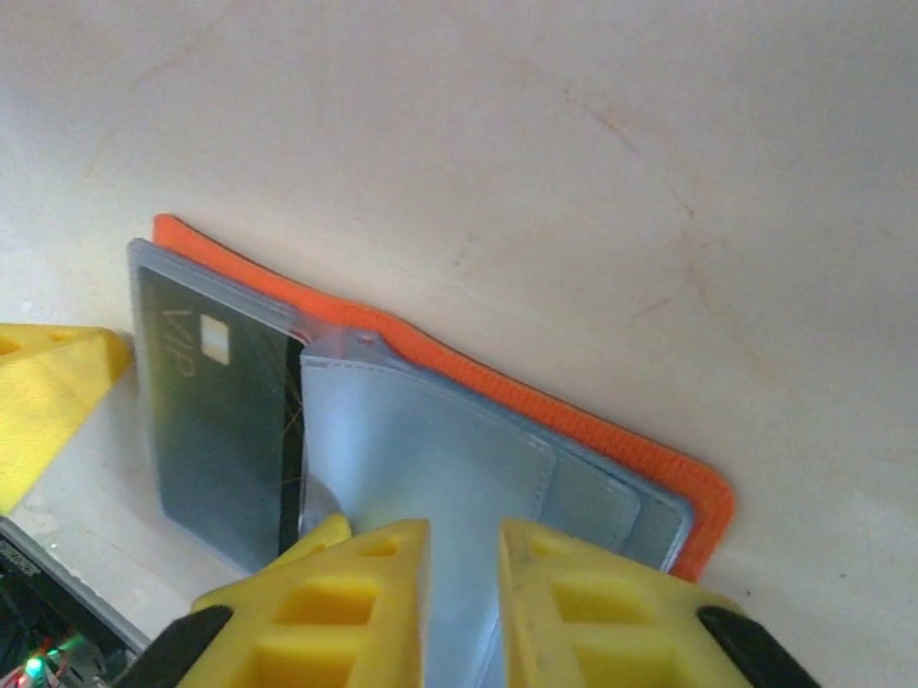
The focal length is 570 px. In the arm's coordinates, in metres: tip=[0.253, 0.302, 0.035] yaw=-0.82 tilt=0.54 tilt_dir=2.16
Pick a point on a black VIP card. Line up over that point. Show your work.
Black VIP card: pixel (215, 416)
Where the gripper would land: (506, 495)
Offset right in the image ≈ -0.081 m
Offset up in the image ≈ -0.005 m, ignoring height (the point only appears above the landing spot because of the viewpoint)
Image right, in the arm's axes = (cos(yaw), sin(yaw)) = (cos(-0.82), sin(-0.82)) = (0.682, -0.731)
Image up, in the arm's axes = (-sin(yaw), cos(yaw)) = (0.731, 0.682)
Move = offset right · image right + offset up · image up = -0.081 · (0.682, -0.731) + (-0.005) · (0.731, 0.682) = (-0.059, 0.056) m
Goal = tip + move = (0.253, 0.302) + (-0.059, 0.056) = (0.194, 0.358) m
Length of the move = √((-0.059)² + 0.056²) = 0.081 m
Lined up to begin with (within 0.02 m)? 0.081 ≥ 0.02, so no
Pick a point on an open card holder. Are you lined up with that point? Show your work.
Open card holder: pixel (574, 422)
Where the gripper would land: (506, 495)
Offset right in the image ≈ 0.011 m
Offset up in the image ≈ 0.017 m
Image right, in the arm's axes = (cos(yaw), sin(yaw)) = (cos(-0.82), sin(-0.82)) = (0.682, -0.731)
Image up, in the arm's axes = (-sin(yaw), cos(yaw)) = (0.731, 0.682)
Move = offset right · image right + offset up · image up = 0.011 · (0.682, -0.731) + 0.017 · (0.731, 0.682) = (0.020, 0.004) m
Goal = tip + move = (0.253, 0.302) + (0.020, 0.004) = (0.273, 0.306) m
Length of the move = √(0.020² + 0.004²) = 0.02040 m
Lined up (within 0.02 m)? 0.02040 ≥ 0.02, so no
